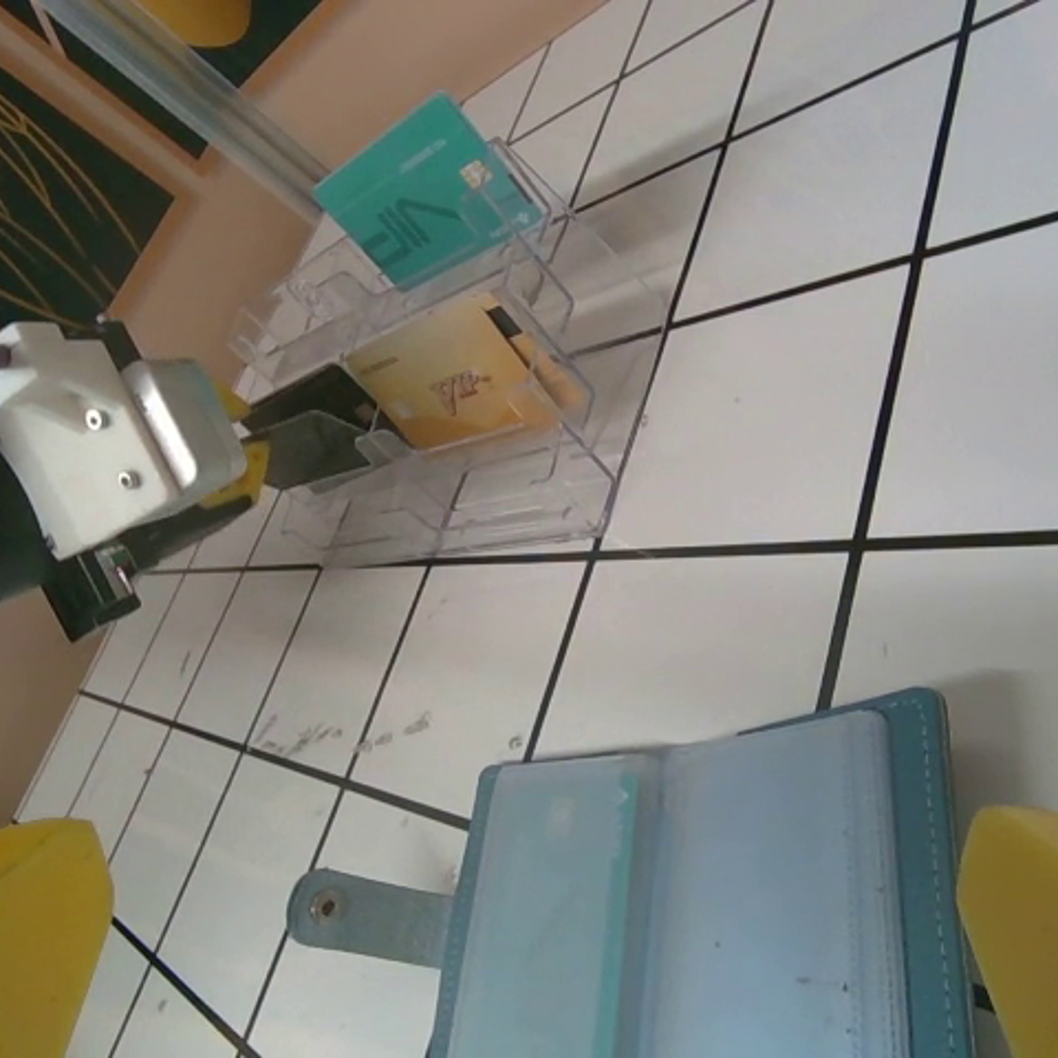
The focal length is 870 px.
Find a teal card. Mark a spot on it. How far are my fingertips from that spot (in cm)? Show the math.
Where the fingertips would meet: at (532, 859), depth ≈ 9.3 cm
Teal card: at (428, 199), depth ≈ 31.8 cm
Forward = object depth − fingertip depth = 31.8 − 9.3 = 22.5 cm
Right of the fingertips ≈ -3.3 cm
Down from the fingertips ≈ -15.8 cm
Straight-line distance = √(forward² + right² + down²) = √(22.5² + (-3.3)² + (-15.8)²) = 27.7 cm
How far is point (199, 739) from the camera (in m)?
0.469
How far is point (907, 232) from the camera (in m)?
0.275
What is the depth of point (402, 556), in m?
0.404
